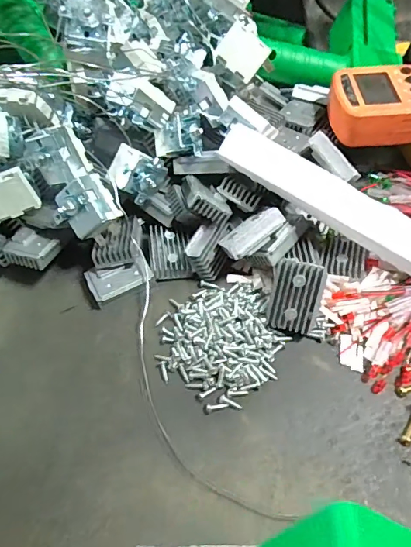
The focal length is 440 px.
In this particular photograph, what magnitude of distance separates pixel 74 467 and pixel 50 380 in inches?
2.47

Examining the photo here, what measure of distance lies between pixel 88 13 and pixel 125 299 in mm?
196

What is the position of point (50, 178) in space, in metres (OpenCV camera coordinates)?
(-0.112, -0.069, 0.317)

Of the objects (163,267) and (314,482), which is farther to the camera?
(163,267)

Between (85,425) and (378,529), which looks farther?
(85,425)

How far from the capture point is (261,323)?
11.74 inches

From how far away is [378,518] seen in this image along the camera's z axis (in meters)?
0.102

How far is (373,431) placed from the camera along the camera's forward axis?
0.261 metres

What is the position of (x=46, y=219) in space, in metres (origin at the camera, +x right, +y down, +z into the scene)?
(-0.113, -0.038, 0.313)

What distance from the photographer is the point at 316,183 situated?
0.972ft

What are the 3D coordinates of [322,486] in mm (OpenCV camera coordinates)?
(65, 118, 242)

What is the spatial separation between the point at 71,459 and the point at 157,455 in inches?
1.95

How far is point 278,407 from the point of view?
270mm

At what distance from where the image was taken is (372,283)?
0.993 feet

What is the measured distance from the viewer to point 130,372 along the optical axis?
0.951 feet

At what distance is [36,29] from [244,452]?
373 mm

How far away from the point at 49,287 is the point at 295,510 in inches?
8.82

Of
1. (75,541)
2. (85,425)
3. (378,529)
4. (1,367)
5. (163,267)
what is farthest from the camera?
(163,267)

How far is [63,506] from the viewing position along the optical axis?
9.46 inches

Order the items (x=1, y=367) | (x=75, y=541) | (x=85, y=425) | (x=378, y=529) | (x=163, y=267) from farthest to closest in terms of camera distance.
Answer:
(x=163, y=267)
(x=1, y=367)
(x=85, y=425)
(x=75, y=541)
(x=378, y=529)

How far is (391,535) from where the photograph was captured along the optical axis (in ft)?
0.333

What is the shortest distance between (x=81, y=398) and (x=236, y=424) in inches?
3.92

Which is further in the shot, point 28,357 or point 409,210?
point 409,210
